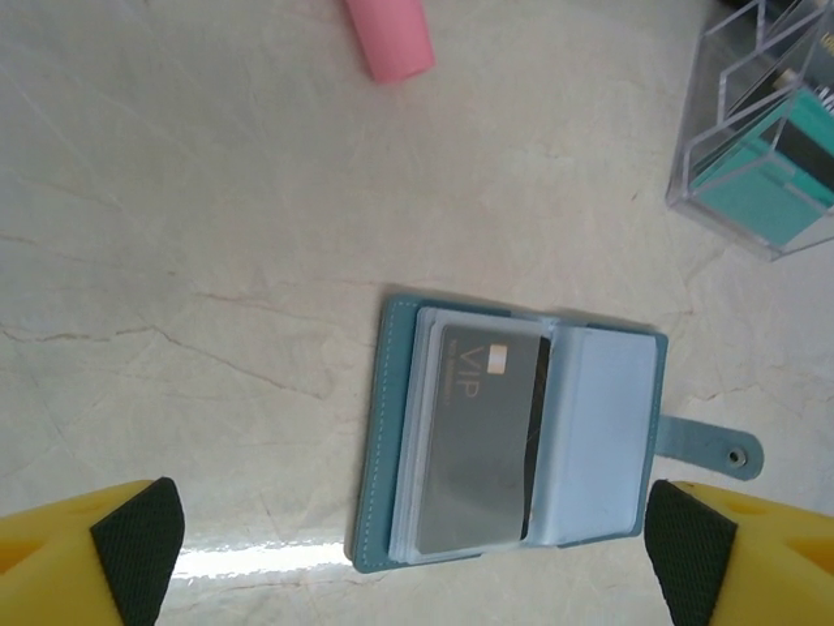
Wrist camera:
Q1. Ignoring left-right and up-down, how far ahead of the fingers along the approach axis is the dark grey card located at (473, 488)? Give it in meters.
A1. 0.083m ahead.

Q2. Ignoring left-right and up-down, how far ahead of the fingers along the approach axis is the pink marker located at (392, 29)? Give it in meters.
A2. 0.120m ahead.

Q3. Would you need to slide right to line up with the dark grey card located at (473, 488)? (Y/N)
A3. Y.

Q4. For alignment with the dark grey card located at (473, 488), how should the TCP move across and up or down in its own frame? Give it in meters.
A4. It's 0.025m right and 0.077m down.

